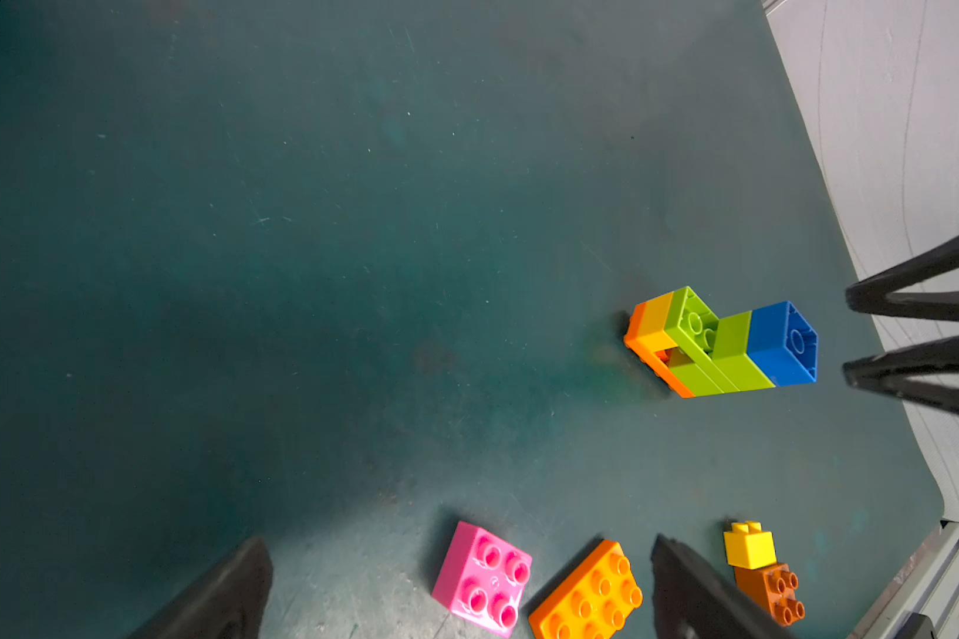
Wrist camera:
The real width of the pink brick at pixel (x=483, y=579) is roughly 1.4 inches.
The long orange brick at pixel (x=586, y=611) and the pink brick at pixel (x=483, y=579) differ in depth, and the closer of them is the pink brick.
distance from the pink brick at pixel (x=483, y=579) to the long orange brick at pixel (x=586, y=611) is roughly 2.6 inches
